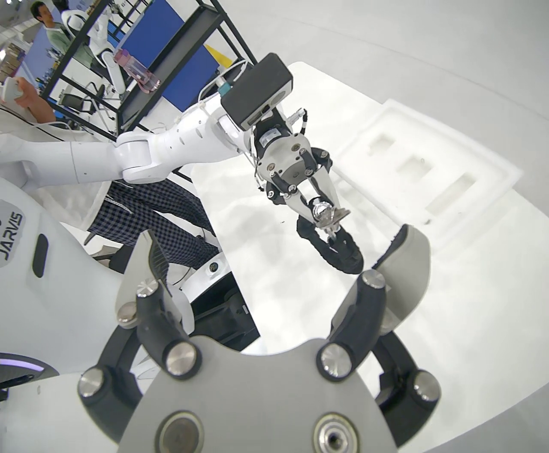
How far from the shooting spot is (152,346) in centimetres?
6.0

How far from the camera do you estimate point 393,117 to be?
0.449 m

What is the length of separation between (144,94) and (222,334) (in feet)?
3.846

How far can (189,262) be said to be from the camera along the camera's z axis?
1.122 metres

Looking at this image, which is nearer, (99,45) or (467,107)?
(467,107)

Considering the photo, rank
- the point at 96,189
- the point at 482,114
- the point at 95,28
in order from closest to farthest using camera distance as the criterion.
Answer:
the point at 96,189 < the point at 482,114 < the point at 95,28

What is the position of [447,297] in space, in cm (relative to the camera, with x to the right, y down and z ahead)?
(32.8, 14.7, 34.4)

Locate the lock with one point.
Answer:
(321, 210)

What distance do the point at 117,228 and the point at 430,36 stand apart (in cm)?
193.3

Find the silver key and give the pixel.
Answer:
(331, 231)

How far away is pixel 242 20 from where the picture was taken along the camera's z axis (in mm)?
2118

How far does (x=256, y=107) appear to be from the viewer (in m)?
0.208

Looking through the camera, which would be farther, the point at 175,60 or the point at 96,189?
the point at 175,60

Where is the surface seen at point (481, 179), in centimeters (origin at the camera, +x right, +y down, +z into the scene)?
(38.9, -6.4, 33.8)

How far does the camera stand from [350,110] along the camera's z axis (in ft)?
1.808

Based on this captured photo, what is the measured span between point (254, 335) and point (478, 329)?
2.356ft

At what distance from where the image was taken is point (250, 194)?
0.652 meters

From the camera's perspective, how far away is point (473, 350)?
301 millimetres

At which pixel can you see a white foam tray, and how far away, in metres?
(428, 171), 0.392 metres

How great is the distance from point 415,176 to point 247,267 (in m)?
0.459
